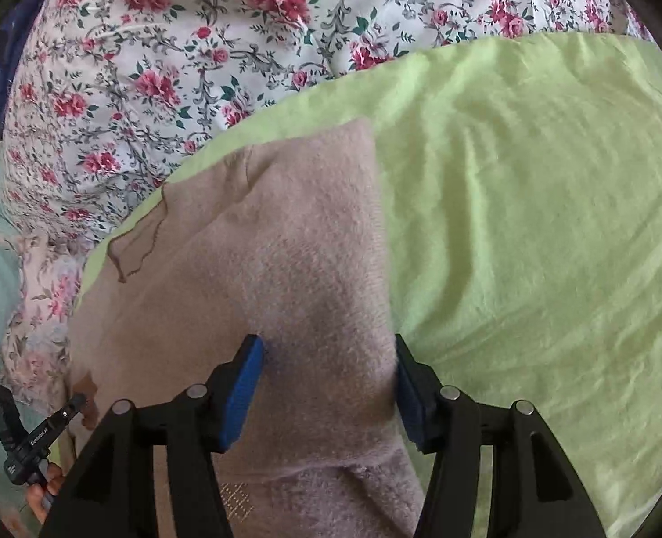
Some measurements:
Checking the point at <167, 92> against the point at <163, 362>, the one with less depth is the point at <163, 362>.
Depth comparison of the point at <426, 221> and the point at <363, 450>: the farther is the point at <426, 221>.
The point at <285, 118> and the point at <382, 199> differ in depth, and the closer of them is the point at <382, 199>.
